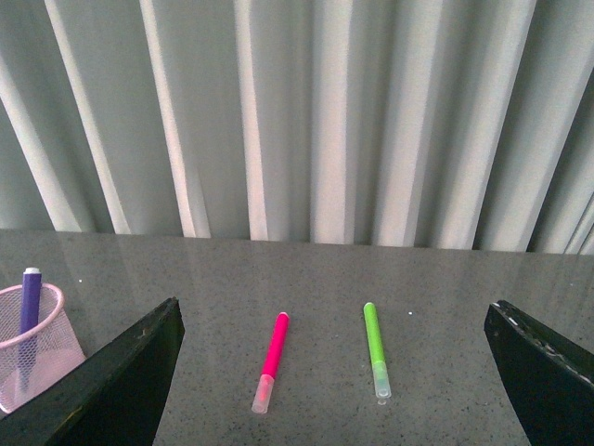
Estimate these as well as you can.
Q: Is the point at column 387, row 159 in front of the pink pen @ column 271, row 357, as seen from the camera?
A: no
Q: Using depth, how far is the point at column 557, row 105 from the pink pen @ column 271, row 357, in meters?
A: They're about 0.502 meters apart.
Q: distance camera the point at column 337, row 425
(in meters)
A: Estimated at 0.352 meters.
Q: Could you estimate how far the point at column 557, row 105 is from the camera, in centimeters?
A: Maybe 50.0 centimeters.
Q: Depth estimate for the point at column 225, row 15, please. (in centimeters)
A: It's 50.6 centimeters away.
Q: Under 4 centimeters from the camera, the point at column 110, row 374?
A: no
